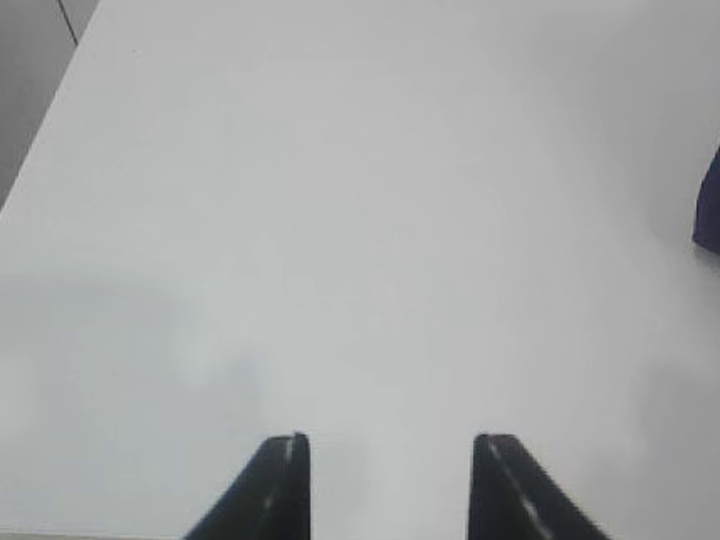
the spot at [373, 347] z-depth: 15.5 in.
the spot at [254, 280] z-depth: 16.6 in.
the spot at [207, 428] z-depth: 14.6 in.
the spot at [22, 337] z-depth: 16.1 in.
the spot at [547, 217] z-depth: 17.2 in.
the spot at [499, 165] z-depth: 18.3 in.
